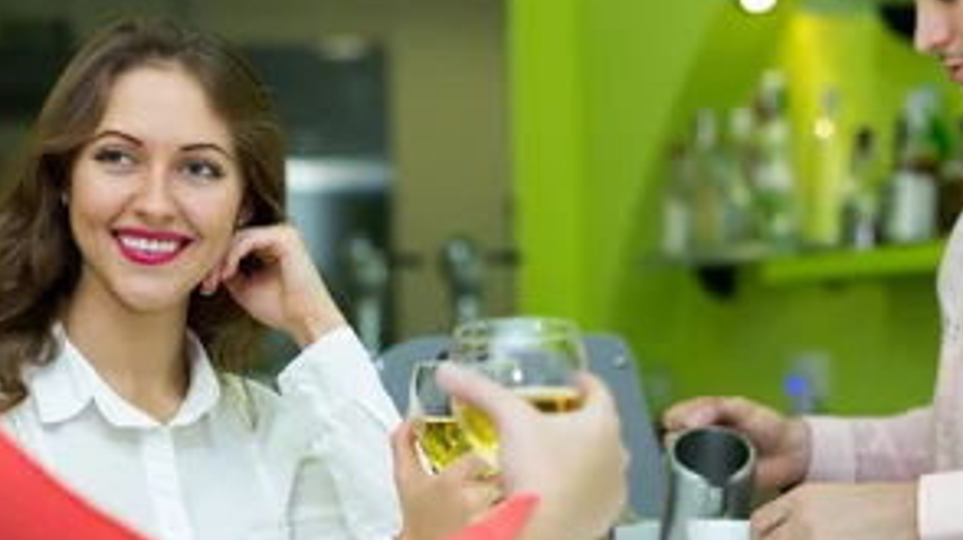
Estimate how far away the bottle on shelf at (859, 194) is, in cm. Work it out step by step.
Edge pixels: (865, 125), (857, 249)
True size ≈ 23.0 cm
Apparent size = √((865 − 857)² + (249 − 125)²) = 124 px
Focal length ≈ 2280 px
Depth = focal length × true size / apparent size = 2280 × 23.0 / 124 = 422.9 cm
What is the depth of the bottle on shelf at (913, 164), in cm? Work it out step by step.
Edge pixels: (916, 88), (910, 244)
True size ≈ 27.2 cm
Apparent size = √((916 − 910)² + (244 − 88)²) = 156 px
Depth = focal length × true size / apparent size = 2280 × 27.2 / 156 = 397.5 cm
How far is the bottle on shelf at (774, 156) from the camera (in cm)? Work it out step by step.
Edge pixels: (766, 69), (780, 245)
True size ≈ 35.3 cm
Apparent size = √((780 − 766)² + (245 − 69)²) = 177 px
Depth = focal length × true size / apparent size = 2280 × 35.3 / 177 = 454.7 cm
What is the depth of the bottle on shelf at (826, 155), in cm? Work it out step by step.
Edge pixels: (830, 84), (825, 246)
True size ≈ 31.8 cm
Apparent size = √((830 − 825)² + (246 − 84)²) = 162 px
Depth = focal length × true size / apparent size = 2280 × 31.8 / 162 = 447.6 cm
